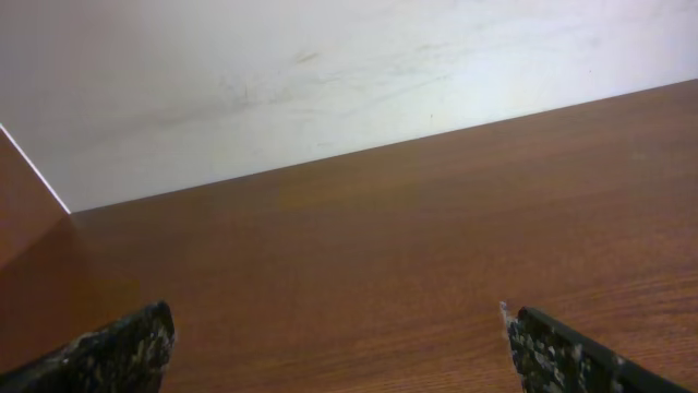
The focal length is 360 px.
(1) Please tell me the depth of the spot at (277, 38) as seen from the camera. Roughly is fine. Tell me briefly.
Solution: It's roughly 53 cm from the lens.
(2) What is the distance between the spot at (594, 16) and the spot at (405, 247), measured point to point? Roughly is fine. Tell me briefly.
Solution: ~48 cm
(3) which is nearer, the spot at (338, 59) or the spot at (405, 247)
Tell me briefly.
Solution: The spot at (405, 247) is closer to the camera.
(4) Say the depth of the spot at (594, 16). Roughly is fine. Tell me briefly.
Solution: Somewhere near 53 cm.
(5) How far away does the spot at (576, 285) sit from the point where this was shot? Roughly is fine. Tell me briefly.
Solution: About 29 cm from the camera.
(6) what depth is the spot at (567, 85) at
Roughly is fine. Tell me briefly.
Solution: Maybe 58 cm.
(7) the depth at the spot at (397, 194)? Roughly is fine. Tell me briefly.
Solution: I'd say 47 cm.
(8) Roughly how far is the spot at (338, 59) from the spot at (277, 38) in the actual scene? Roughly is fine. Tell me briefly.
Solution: About 10 cm apart.
